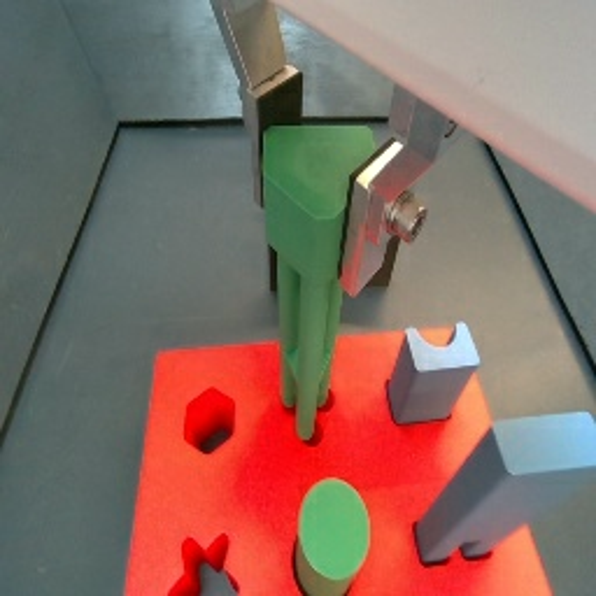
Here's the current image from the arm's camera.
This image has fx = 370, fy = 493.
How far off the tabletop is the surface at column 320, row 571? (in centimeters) 9.7
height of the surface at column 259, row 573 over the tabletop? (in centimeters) 4.9
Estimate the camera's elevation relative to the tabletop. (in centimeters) 27.3
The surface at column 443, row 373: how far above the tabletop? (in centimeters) 9.4
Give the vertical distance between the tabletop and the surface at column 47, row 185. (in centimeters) 3.8
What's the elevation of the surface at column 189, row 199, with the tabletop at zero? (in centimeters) 0.0
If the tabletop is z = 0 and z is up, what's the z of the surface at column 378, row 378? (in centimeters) 4.9
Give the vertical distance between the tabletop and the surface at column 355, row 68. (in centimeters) 4.5
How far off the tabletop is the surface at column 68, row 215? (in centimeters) 1.7
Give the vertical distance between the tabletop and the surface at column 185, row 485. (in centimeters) 4.9
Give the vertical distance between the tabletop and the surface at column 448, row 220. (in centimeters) 0.0
